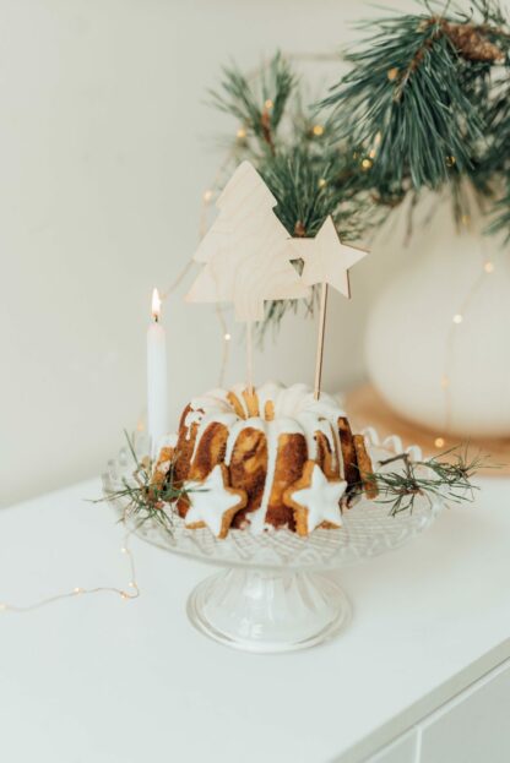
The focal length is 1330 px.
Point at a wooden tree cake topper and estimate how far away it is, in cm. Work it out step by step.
Pixel: (245, 255)
Opposite edges: (245, 162), (250, 390)
Apparent size = sqrt((250 - 245)^2 + (390 - 162)^2) = 228 px
Actual size: about 20.0 cm
Distance = focal length * actual size / apparent size = 1330 * 20.0 / 228 = 116.7 cm
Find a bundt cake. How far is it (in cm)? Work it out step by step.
Pixel: (264, 459)
Opposite edges: (156, 462), (369, 459)
Apparent size = sqrt((369 - 156)^2 + (462 - 459)^2) = 213 px
Actual size: about 17.6 cm
Distance = focal length * actual size / apparent size = 1330 * 17.6 / 213 = 109.9 cm
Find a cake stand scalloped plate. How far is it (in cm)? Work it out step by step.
Pixel: (277, 570)
Opposite edges: (137, 535), (432, 521)
Apparent size = sqrt((432 - 137)^2 + (535 - 521)^2) = 295 px
Actual size: about 25.5 cm
Distance = focal length * actual size / apparent size = 1330 * 25.5 / 295 = 115.0 cm
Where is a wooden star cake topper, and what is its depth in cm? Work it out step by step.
Pixel: (326, 274)
Opposite edges: (316, 397), (329, 218)
Apparent size = sqrt((329 - 316)^2 + (397 - 218)^2) = 179 px
Actual size: about 15.7 cm
Distance = focal length * actual size / apparent size = 1330 * 15.7 / 179 = 116.7 cm
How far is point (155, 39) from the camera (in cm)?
141.9
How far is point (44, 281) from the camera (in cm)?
139.2
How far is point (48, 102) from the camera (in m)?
1.35
